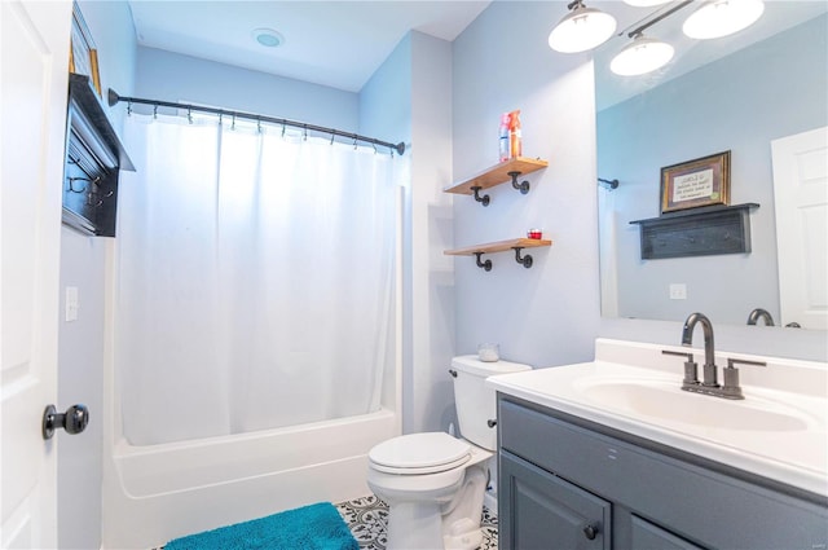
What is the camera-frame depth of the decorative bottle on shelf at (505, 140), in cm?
176.7
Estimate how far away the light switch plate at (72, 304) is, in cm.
127.5
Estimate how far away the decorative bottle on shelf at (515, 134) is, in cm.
174.2
